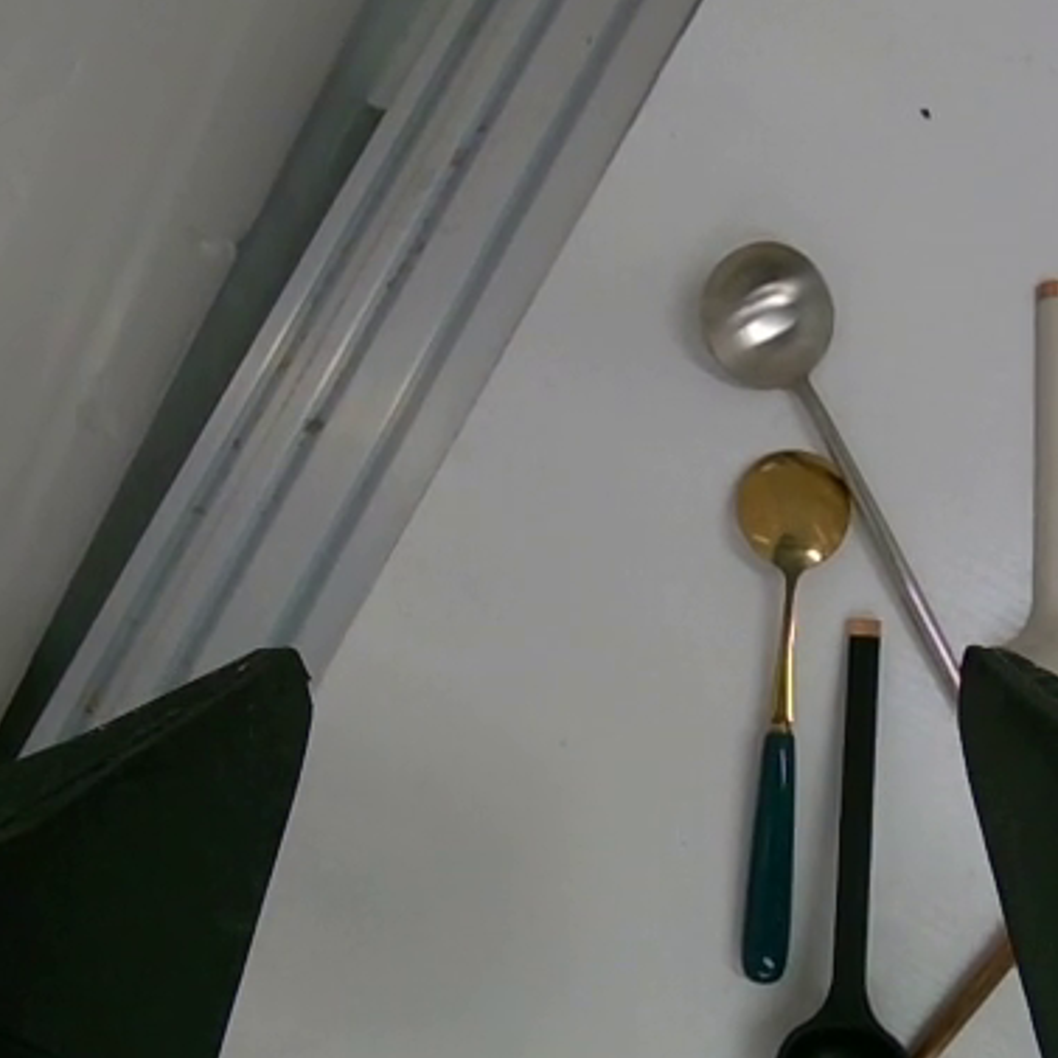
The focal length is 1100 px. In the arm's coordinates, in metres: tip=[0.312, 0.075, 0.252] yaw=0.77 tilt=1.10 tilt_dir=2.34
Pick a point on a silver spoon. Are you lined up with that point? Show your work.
Silver spoon: pixel (767, 304)
Where the gripper would land if lowered vertically: (662, 744)
Gap right in the image ≈ 0.039 m
Gap up in the image ≈ 0.151 m
Image right, in the arm's axes = (cos(yaw), sin(yaw)) = (cos(0.77), sin(0.77)) = (0.718, 0.696)
Image up, in the arm's axes = (-sin(yaw), cos(yaw)) = (-0.696, 0.718)
Move = gap right × image right + gap up × image up = 0.039 × (0.718, 0.696) + 0.151 × (-0.696, 0.718) = (-0.077, 0.136) m
Target = tip + move = (0.312, 0.075) + (-0.077, 0.136) = (0.235, 0.211) m
Length of the move = √((-0.077)² + 0.136²) = 0.156 m
Lined up (within 0.02 m)? 0.156 ≥ 0.02, so no
